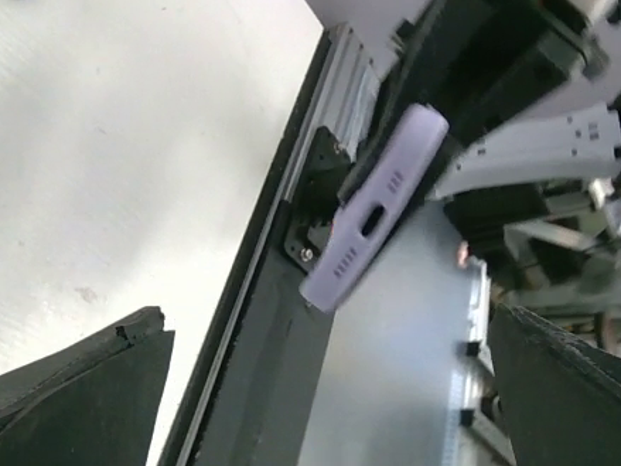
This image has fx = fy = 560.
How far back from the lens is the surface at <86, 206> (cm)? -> 42.6 centimetres
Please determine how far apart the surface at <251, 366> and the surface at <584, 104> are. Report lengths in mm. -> 652 millimetres
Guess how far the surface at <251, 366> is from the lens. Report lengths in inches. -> 20.9 inches
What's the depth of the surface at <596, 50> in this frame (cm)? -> 23.9 centimetres
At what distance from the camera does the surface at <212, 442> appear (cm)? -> 47.6 centimetres
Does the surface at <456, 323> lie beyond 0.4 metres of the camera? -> yes
